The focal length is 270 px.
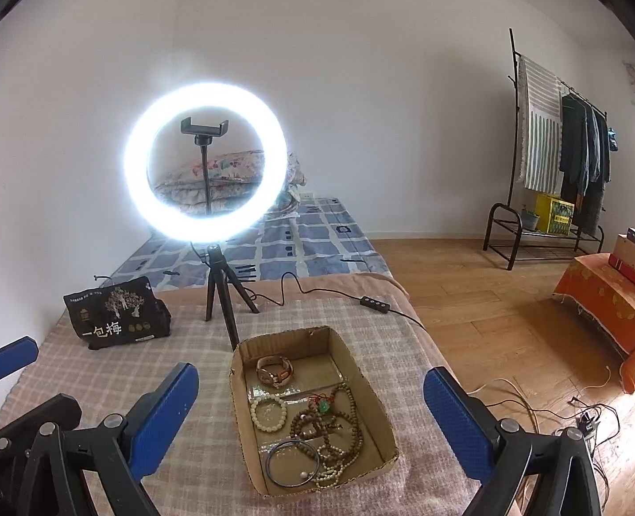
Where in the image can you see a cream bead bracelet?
[269, 414]

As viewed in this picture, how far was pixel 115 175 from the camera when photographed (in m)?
0.86

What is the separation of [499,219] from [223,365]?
6.452 ft

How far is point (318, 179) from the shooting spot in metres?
1.69

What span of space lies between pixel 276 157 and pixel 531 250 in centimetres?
225.9

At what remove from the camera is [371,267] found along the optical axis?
32.00 inches

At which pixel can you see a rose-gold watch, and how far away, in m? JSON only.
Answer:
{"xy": [274, 372], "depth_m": 0.422}

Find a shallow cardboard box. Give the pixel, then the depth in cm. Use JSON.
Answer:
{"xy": [329, 483], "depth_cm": 24.7}

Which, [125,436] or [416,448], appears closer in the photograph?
[125,436]

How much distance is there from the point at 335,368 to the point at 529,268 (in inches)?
70.92

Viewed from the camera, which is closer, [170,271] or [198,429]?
[198,429]

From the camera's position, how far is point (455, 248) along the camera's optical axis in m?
1.75

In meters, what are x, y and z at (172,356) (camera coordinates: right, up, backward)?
(-0.285, -0.188, -0.454)

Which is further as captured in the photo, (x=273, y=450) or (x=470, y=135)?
(x=470, y=135)

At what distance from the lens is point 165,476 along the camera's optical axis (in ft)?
0.77

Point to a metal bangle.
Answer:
[291,463]

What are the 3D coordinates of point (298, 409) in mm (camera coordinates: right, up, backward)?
(-27, -221, -356)

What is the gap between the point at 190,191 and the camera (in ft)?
3.76

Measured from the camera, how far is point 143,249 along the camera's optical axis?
3.475ft

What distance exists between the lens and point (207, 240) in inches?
17.16

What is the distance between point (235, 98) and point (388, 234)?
5.512 ft
